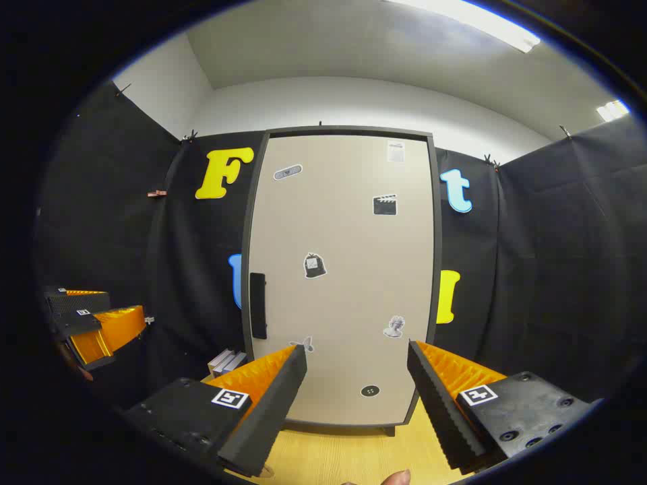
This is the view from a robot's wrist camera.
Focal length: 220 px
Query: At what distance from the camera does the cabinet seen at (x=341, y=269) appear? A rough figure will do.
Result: 353 mm
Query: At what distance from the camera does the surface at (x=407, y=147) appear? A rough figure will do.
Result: 360 mm
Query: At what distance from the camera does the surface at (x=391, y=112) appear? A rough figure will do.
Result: 967 mm
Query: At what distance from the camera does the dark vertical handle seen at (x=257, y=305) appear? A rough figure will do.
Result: 365 mm
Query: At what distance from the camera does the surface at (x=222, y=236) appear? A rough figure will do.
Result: 925 mm
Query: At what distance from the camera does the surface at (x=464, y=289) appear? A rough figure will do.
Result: 769 mm
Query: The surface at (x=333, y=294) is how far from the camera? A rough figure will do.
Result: 351 mm
